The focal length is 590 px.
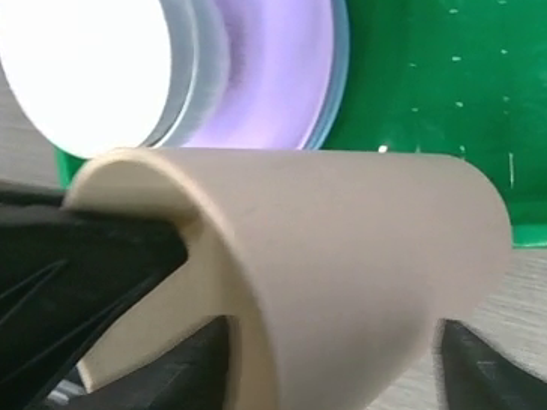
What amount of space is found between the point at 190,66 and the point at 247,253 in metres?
0.218

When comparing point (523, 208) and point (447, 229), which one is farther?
point (523, 208)

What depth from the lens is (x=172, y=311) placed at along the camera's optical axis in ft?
0.601

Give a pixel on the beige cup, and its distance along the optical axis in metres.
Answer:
(326, 245), 0.127 metres

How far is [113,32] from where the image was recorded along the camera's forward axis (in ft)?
1.021

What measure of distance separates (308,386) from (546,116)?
0.248 metres

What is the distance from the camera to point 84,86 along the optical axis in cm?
33.0

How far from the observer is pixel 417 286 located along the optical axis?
0.484 ft

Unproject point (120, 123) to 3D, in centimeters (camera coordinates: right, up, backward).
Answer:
(-7.9, 4.2, -32.4)

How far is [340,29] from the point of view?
32.9 centimetres

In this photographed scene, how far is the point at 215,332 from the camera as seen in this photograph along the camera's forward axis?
13.3 centimetres

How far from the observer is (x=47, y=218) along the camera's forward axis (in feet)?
0.475

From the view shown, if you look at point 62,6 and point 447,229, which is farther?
point 62,6

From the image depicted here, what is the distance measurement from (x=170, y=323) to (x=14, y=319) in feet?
0.164

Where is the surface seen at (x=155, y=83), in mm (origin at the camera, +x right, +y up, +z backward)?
(-57, 59, -307)

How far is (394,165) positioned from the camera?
175 millimetres

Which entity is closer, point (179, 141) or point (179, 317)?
point (179, 317)
